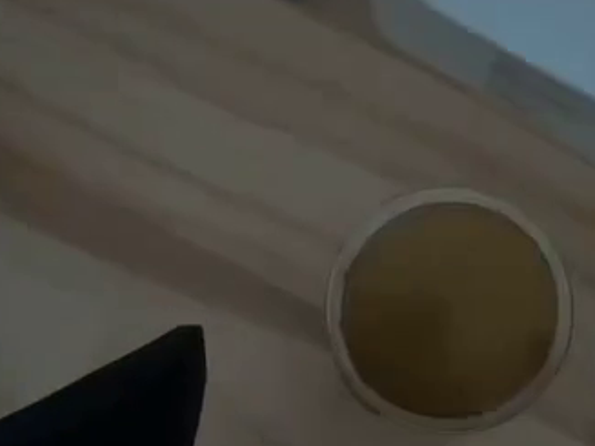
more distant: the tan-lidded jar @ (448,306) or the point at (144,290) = point at (144,290)
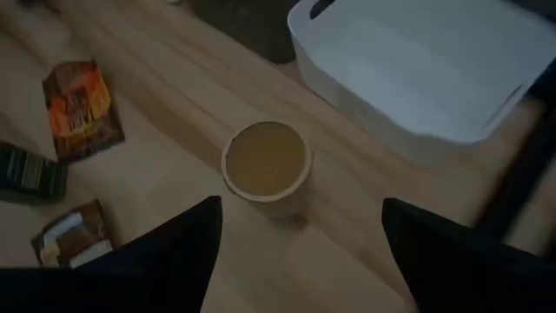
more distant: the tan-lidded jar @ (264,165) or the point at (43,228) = point at (43,228)
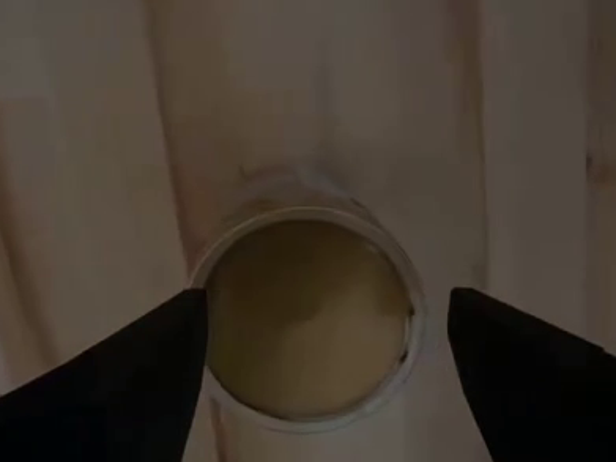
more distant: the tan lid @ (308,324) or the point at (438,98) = point at (438,98)
